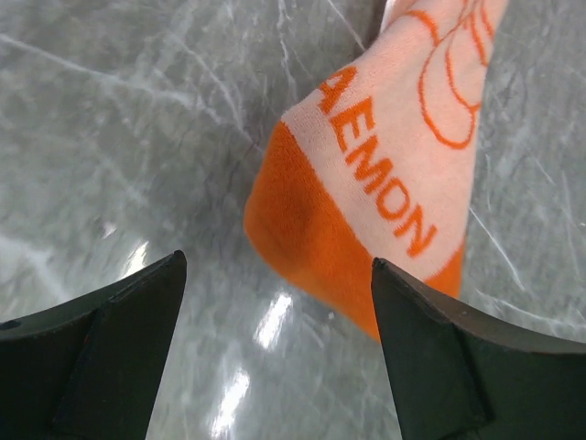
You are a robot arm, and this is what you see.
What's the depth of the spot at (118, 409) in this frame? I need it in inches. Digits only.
4
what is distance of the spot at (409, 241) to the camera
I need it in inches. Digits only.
9
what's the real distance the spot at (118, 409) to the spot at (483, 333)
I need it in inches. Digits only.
4
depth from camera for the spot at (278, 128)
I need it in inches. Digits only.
8
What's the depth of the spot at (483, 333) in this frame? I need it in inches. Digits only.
3
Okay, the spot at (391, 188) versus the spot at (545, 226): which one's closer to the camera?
spot at (391, 188)
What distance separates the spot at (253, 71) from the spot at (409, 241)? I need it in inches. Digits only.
6
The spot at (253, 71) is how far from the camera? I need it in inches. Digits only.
9
